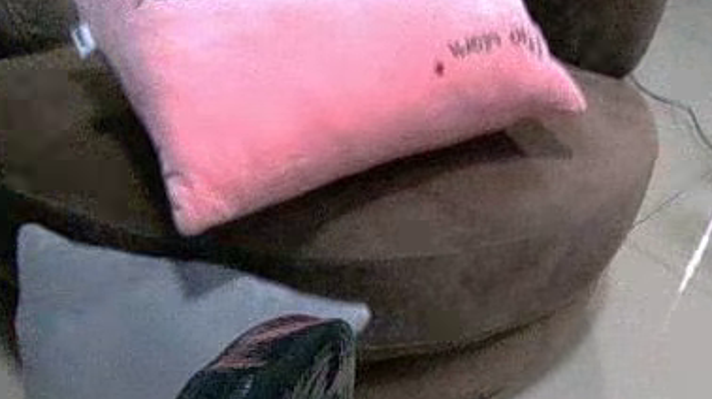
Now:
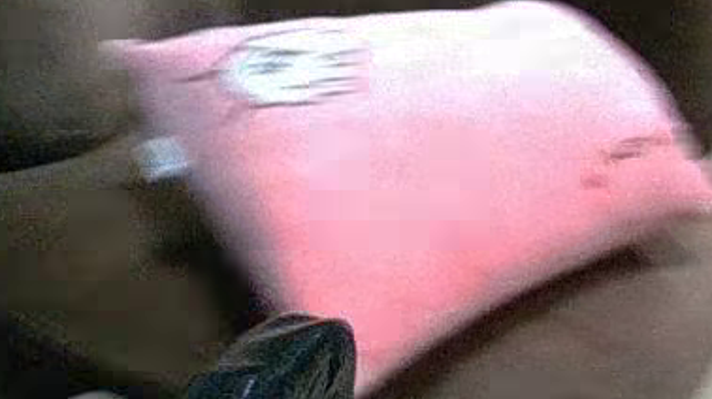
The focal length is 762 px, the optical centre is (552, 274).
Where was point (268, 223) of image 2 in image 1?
[152, 86]
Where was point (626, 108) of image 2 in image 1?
[476, 7]
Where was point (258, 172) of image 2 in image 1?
[148, 47]
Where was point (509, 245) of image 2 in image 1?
[358, 116]
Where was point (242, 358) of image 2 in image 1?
on the gripper
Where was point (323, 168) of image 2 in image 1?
[198, 45]
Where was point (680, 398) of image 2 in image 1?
[562, 277]
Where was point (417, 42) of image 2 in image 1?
out of view
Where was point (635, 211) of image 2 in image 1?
[487, 99]
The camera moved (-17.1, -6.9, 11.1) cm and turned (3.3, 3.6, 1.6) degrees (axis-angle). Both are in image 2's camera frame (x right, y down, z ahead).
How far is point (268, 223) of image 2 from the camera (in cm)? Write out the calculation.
Match in image 1: (152, 86)
Lens distortion: small
Corrected for the turn = (152, 86) rotated by (-3.3, -3.6, -1.6) degrees = (90, 138)
Disparity in x = 90 - 268 = -178 px
Pixels from centre = 90 - 552 = -462 px
Depth = (focal length * move right - pixels from centre * move ahead) / disparity = (762 * (-17.1) - (-462) * 11.1) / (-178) = (-13030.2 - (-5128.2)) / (-178) = -7902 / (-178) = 44.4 cm
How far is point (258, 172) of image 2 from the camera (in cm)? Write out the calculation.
Match in image 1: (148, 47)
Lens distortion: small
Corrected for the turn = (148, 47) rotated by (-3.3, -3.6, -1.6) degrees = (85, 99)
Disparity in x = 85 - 258 = -173 px
Pixels from centre = 85 - 552 = -467 px
Depth = (focal length * move right - pixels from centre * move ahead) / disparity = (762 * (-17.1) - (-467) * 11.1) / (-173) = (-13030.2 - (-5183.7)) / (-173) = -7846.5 / (-173) = 45.4 cm
